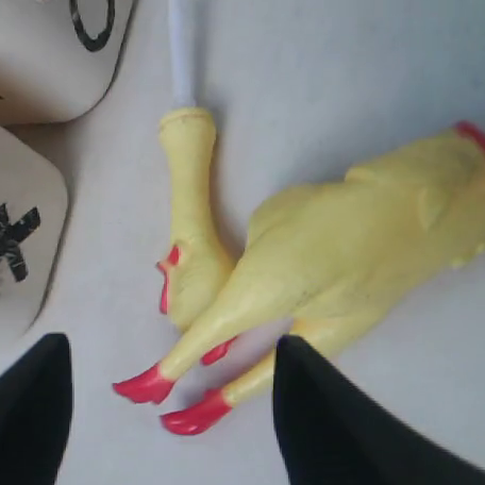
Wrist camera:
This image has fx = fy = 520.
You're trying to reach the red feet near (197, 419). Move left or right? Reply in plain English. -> For alignment with the red feet near (197, 419), the direction of travel is right.
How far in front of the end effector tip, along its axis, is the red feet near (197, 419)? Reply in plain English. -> Counting only the direction the gripper points, the red feet near (197, 419) is ahead of the jaw tips by 13.7 centimeters.
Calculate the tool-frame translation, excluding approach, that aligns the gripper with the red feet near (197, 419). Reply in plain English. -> The in-plane displacement from the gripper axis to the red feet near (197, 419) amounts to 1.4 centimeters to the right and 13.0 centimeters down.
